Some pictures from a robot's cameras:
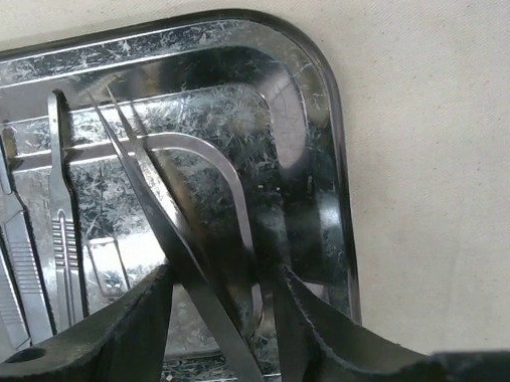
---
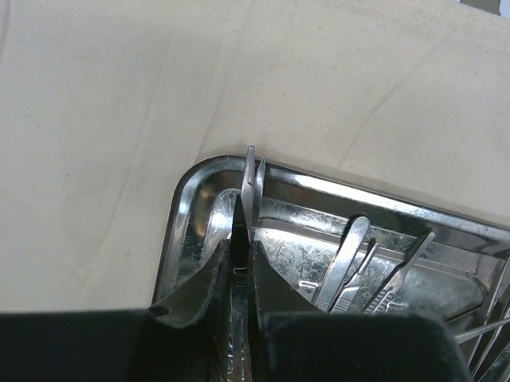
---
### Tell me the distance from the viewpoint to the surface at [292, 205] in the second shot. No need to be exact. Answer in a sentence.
The distance between the lens and the surface at [292, 205] in the second shot is 7 inches.

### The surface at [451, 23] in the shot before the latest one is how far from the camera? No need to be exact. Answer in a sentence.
The photo places the surface at [451, 23] in the shot before the latest one at a depth of 5 inches.

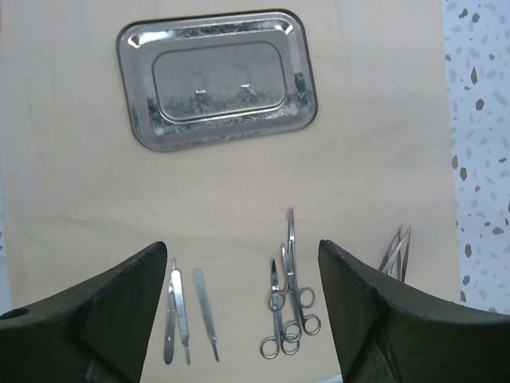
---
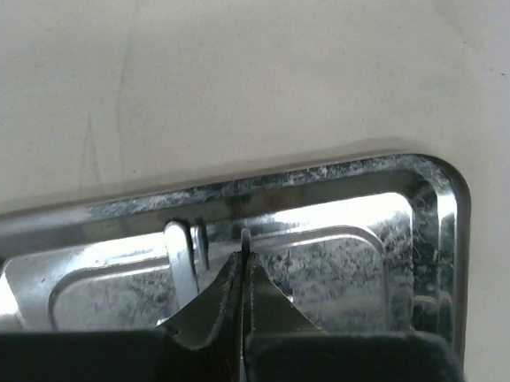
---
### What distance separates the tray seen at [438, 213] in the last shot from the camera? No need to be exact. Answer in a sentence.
The depth of the tray seen at [438, 213] in the last shot is 6 inches.

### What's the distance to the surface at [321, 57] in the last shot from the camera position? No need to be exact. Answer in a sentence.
The range from the camera to the surface at [321, 57] in the last shot is 6 inches.

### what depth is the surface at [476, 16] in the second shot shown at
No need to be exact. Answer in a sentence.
The distance from the camera to the surface at [476, 16] in the second shot shown is 6 inches.

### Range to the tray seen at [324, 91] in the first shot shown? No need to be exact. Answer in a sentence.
Judging by eye, the tray seen at [324, 91] in the first shot shown is 5 inches from the camera.

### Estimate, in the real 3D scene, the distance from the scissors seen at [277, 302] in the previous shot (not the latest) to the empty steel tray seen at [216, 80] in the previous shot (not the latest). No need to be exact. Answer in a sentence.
The estimated distance from the empty steel tray seen at [216, 80] in the previous shot (not the latest) to the scissors seen at [277, 302] in the previous shot (not the latest) is 12 inches.

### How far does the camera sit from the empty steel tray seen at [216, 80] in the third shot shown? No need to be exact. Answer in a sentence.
The estimated depth of the empty steel tray seen at [216, 80] in the third shot shown from the camera is 16 inches.

